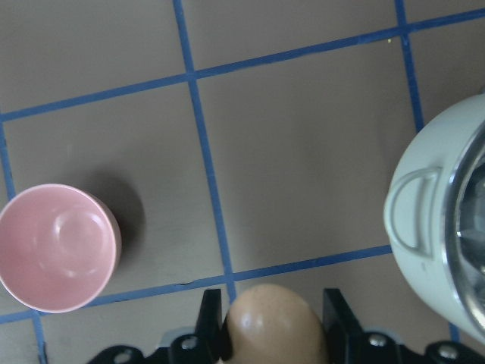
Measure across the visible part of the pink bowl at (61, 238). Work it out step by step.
Physical span ≈ 13.6 cm
Edge pixels: (60, 184), (60, 312)
Apparent span = 312 − 184 = 128 px
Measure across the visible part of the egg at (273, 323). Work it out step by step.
Physical span ≈ 3.6 cm
Edge pixels: (226, 323), (320, 323)
Apparent span = 320 − 226 = 94 px
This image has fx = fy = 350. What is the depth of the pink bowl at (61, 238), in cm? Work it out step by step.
Depth = focal length × physical span / apparent span = 350 × 13.6 / 128 = 37.2 cm
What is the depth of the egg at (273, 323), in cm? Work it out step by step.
Depth = focal length × physical span / apparent span = 350 × 3.6 / 94 = 13.4 cm
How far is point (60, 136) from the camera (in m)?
0.404
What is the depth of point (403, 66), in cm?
40.8
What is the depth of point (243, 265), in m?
0.410
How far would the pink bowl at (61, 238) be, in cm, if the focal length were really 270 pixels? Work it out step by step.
Depth = focal length × physical span / apparent span = 270 × 13.6 / 128 = 28.7 cm
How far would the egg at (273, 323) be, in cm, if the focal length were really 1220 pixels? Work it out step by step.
Depth = focal length × physical span / apparent span = 1220 × 3.6 / 94 = 46.7 cm
